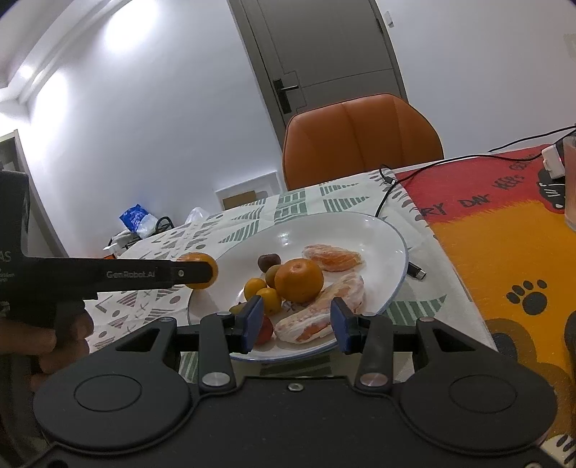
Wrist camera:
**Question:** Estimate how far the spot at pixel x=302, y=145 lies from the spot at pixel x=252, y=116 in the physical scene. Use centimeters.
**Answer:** 104 cm

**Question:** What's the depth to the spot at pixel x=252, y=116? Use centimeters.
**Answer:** 158 cm

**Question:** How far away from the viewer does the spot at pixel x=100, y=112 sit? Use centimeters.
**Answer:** 155 cm

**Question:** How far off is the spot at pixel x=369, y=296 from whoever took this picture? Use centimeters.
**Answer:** 21 cm

